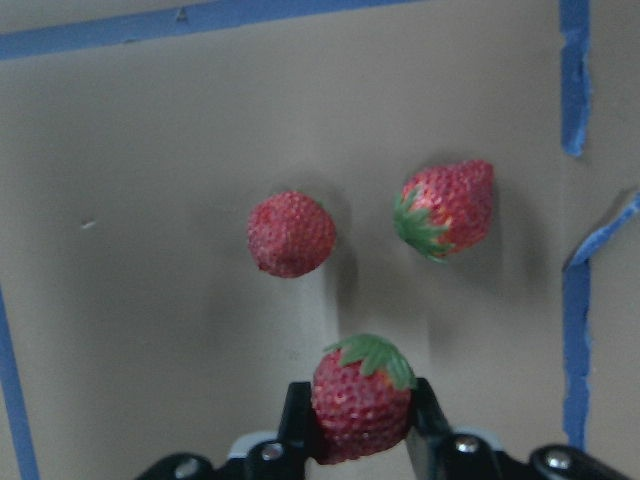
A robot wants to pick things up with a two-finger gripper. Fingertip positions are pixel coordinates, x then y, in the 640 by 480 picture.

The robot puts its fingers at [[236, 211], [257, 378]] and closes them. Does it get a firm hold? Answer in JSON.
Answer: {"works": false, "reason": "slips"}

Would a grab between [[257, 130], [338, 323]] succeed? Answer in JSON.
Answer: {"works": true}

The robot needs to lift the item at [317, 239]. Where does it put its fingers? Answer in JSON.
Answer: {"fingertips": [[248, 175], [341, 283]]}

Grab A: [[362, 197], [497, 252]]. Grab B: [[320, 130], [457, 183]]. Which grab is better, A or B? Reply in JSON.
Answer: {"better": "A", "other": "finger_hits_object"}

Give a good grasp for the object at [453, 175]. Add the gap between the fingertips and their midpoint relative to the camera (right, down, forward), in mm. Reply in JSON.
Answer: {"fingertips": [[398, 273], [497, 129]], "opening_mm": 61, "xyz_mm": [44, -13, 165]}

